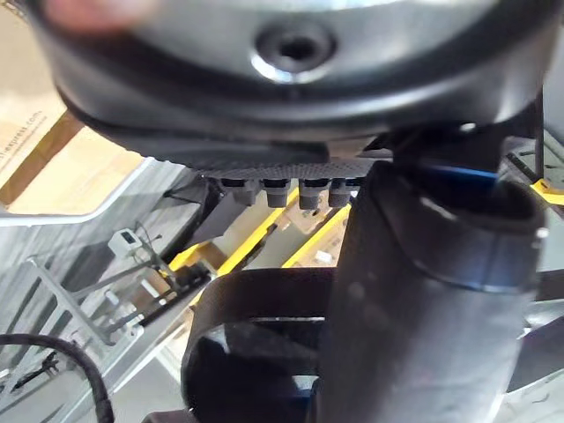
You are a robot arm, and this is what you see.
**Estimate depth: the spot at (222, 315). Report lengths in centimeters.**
Its depth is about 12.8 centimeters.

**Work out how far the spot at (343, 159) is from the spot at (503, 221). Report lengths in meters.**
approx 0.035 meters

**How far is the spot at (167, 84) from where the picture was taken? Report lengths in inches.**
Approximately 1.7 inches.

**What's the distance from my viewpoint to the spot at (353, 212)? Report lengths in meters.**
The camera is 0.068 meters from the spot at (353, 212).

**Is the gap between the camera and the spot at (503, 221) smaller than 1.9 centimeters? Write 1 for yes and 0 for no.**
0

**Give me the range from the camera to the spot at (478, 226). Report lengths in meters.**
It's roughly 0.044 meters from the lens.

